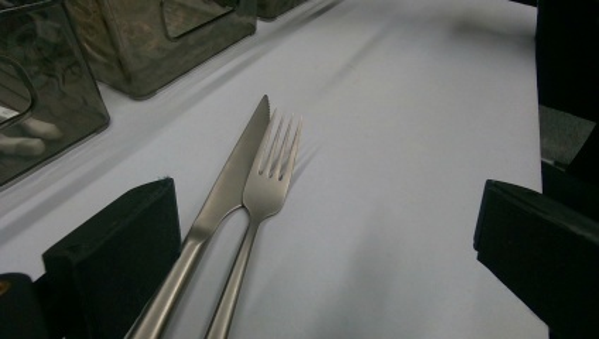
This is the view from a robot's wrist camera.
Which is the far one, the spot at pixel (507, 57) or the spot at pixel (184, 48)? The spot at pixel (507, 57).
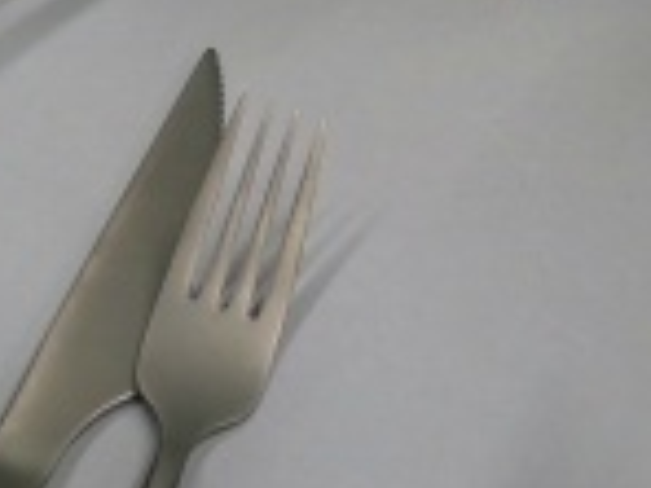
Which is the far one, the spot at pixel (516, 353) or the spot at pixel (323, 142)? The spot at pixel (323, 142).
